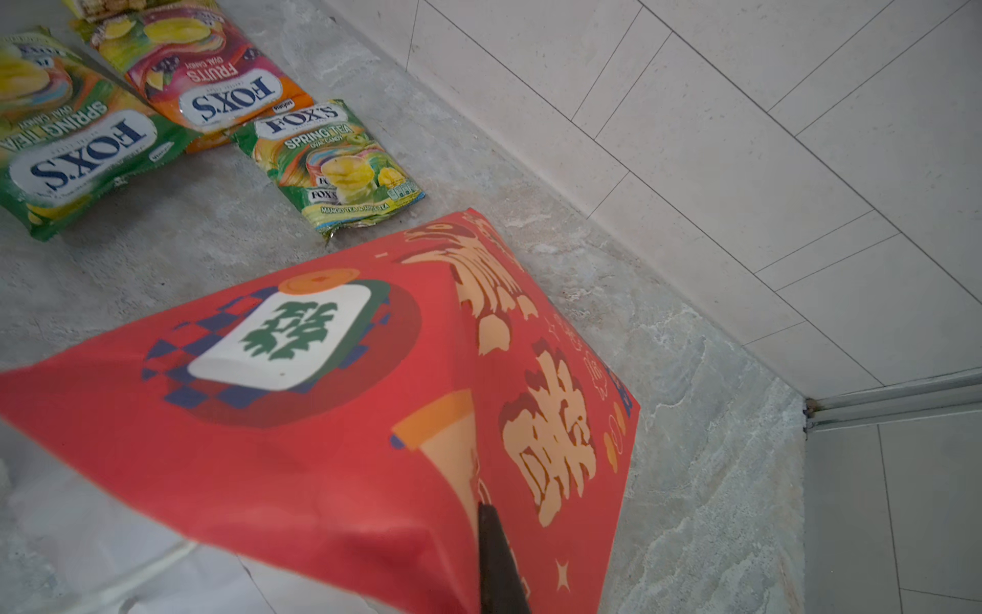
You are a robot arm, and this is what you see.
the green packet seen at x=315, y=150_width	6 inches
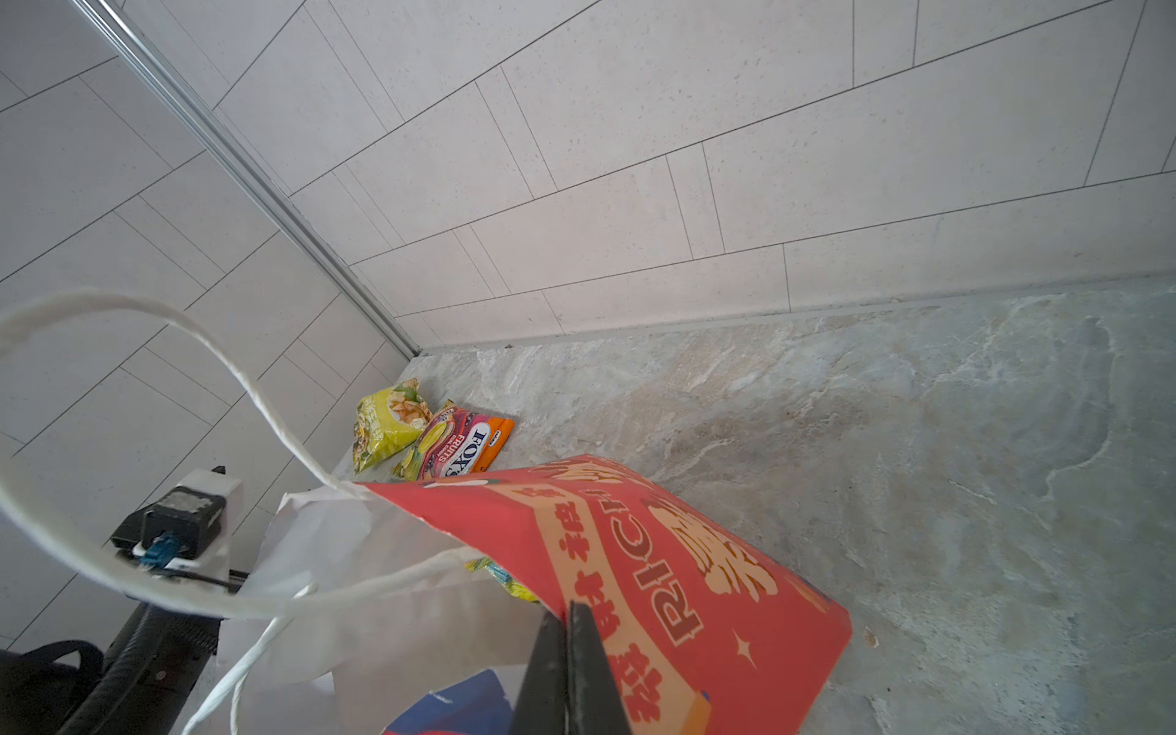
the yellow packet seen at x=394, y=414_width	5 inches
